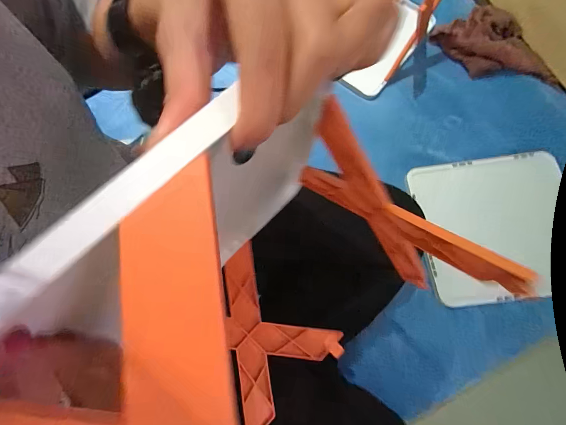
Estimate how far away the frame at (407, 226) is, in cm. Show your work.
Opposite edges: (321, 113), (530, 296)
Physical span ≈ 21.4 cm
Apparent span = √((530 - 321)² + (296 - 113)²) = 278 px
Focal length ≈ 280 px
Distance from the camera = focal length · physical span / apparent span = 280 · 21.4 / 278 = 21.6 cm
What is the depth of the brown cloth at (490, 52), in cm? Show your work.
Opposite edges: (473, 8), (565, 92)
Physical span ≈ 23.6 cm
Apparent span = √((565 - 473)² + (92 - 8)²) = 125 px
Distance from the camera = focal length · physical span / apparent span = 280 · 23.6 / 125 = 52.9 cm
